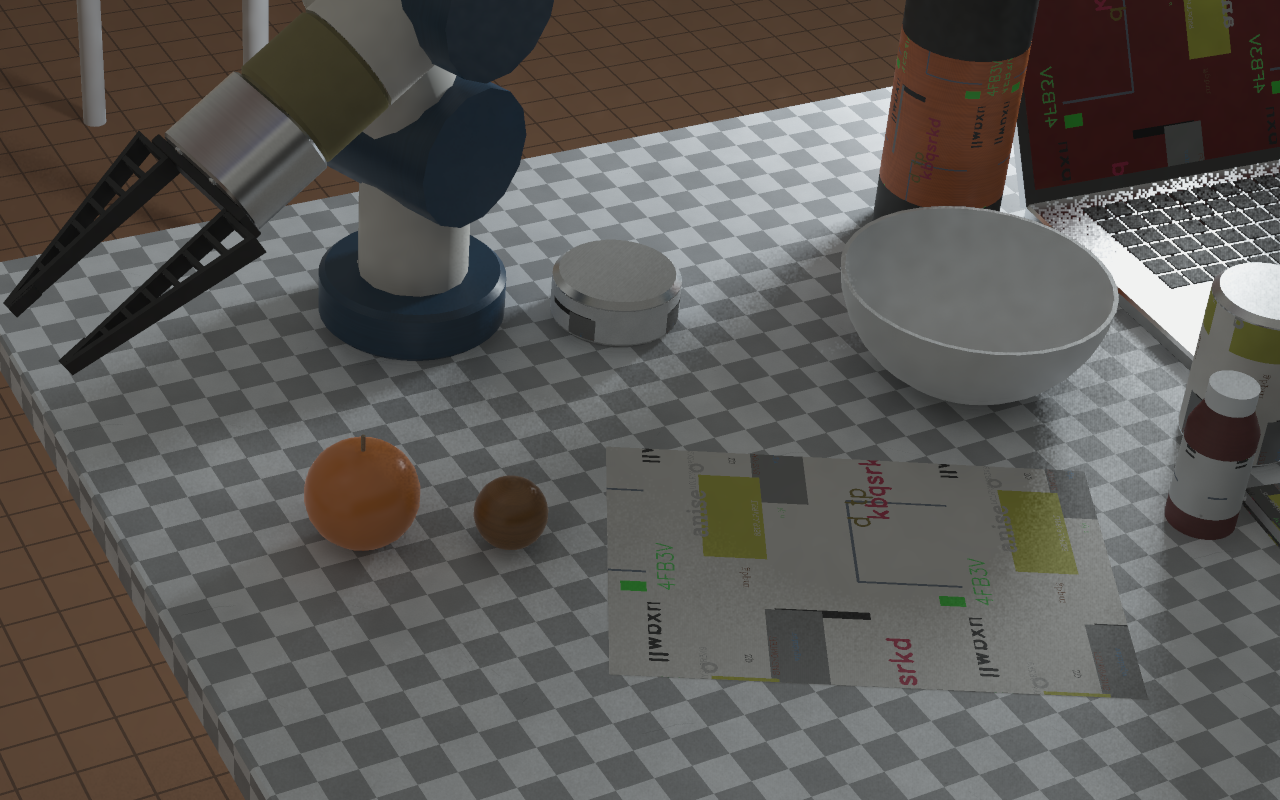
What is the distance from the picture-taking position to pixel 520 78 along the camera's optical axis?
3.26 metres

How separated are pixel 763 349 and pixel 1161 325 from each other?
0.27 m

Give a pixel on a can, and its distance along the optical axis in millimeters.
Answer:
(615,293), 1585 millimeters

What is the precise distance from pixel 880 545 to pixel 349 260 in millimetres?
401

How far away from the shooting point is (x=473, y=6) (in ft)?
4.45

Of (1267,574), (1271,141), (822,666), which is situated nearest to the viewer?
(822,666)

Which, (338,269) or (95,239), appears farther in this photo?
(338,269)

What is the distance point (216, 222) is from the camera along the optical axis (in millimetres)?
1348

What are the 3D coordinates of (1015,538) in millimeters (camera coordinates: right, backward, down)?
(223, -1463, 82)

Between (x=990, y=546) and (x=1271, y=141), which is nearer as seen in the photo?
(x=990, y=546)

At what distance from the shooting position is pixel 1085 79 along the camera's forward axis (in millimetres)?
1780

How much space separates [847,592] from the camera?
1.41m

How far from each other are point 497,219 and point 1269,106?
59.4cm

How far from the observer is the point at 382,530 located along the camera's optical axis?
1.38 m

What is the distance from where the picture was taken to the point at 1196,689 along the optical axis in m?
1.36

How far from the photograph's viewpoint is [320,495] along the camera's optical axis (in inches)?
54.06

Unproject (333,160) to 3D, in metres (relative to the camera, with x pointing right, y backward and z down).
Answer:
(-0.191, -1.533, -0.149)

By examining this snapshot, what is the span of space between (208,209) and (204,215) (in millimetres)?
15
